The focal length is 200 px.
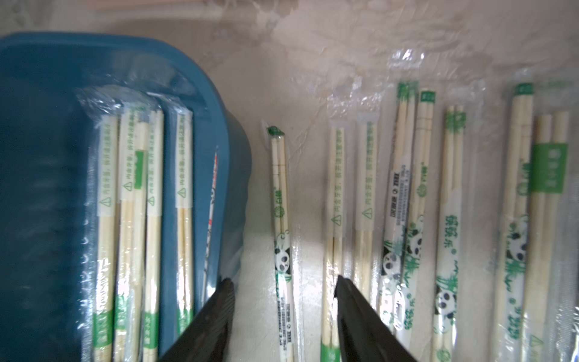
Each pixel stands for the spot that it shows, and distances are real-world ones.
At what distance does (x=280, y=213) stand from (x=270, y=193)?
16 millimetres

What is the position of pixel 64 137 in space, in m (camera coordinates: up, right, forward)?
(0.030, -0.168, 0.154)

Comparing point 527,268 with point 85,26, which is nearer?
point 527,268

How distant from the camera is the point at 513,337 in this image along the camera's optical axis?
0.124 metres

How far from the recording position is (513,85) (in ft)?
0.408

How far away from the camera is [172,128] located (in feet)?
0.533

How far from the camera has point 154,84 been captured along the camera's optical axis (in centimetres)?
12.9

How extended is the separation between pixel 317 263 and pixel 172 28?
20.3 centimetres

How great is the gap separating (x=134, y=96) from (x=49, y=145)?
0.070 metres

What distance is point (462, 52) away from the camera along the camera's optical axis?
12.9 centimetres

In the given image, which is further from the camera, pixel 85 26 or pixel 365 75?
pixel 85 26

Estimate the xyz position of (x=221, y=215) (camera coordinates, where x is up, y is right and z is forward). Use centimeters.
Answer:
(-1.5, -2.8, 8.9)

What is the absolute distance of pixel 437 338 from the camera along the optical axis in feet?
0.434

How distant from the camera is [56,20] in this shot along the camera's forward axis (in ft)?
0.590

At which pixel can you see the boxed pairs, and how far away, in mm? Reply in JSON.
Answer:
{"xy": [131, 188], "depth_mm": 163}

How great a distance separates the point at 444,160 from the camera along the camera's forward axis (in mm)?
131

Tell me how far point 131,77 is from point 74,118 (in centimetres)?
7.6

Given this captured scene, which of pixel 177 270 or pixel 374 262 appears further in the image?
pixel 177 270
